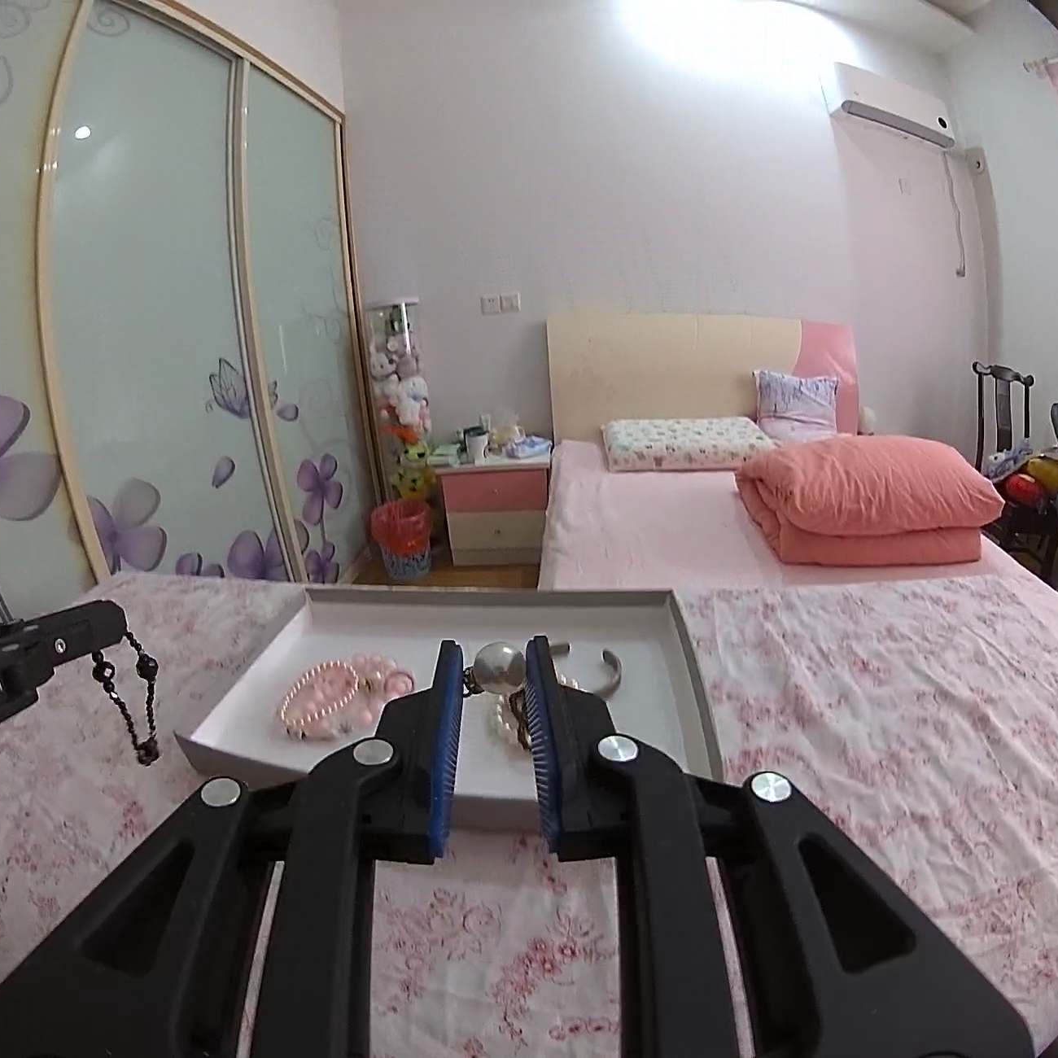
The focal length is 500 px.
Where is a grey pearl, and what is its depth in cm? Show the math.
Pixel: (497, 666)
Opposite edges: (492, 692), (507, 643)
Span in the image = sqrt((507 - 492)^2 + (692 - 643)^2) = 51 px
Real span ≈ 1.3 cm
Depth = focal length * real span / span in the image = 500 * 1.3 / 51 = 12.7 cm
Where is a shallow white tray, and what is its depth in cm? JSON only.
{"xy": [660, 703], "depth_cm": 30.9}
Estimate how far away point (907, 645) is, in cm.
30.2
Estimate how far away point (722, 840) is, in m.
0.063
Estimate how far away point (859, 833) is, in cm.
17.6
